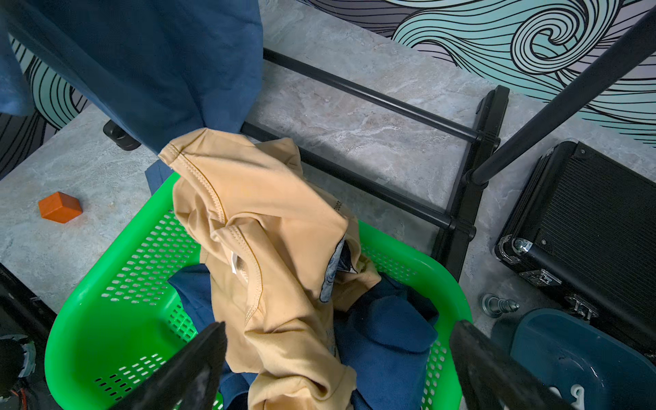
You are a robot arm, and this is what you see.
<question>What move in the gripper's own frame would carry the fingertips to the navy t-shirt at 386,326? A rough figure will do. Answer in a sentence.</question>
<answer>Go 4 cm to the right, 9 cm down and 7 cm forward.</answer>
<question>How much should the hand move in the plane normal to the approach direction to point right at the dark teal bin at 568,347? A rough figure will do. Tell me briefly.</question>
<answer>Shift 30 cm to the right and 20 cm down.</answer>
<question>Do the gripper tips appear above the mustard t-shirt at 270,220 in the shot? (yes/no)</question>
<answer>No.</answer>
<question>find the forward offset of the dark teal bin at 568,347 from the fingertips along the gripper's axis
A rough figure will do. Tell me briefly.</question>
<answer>The dark teal bin at 568,347: 12 cm.</answer>
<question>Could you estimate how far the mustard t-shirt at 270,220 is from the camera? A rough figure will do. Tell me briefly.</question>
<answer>Roughly 19 cm.</answer>
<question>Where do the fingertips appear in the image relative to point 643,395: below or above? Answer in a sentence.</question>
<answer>The fingertips appear above point 643,395 in the image.</answer>
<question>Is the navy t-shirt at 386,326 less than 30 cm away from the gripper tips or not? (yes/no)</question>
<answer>yes</answer>
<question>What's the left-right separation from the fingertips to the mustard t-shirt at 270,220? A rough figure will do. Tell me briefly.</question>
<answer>About 5 cm to the left, I think.</answer>
